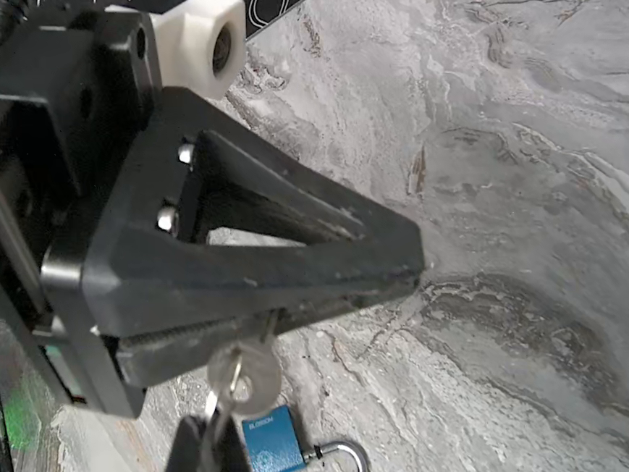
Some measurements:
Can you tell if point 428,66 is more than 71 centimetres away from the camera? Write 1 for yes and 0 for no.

0

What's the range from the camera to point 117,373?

Approximately 12.5 centimetres

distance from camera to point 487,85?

Approximately 49.0 centimetres

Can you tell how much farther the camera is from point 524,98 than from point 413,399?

Approximately 11.0 centimetres

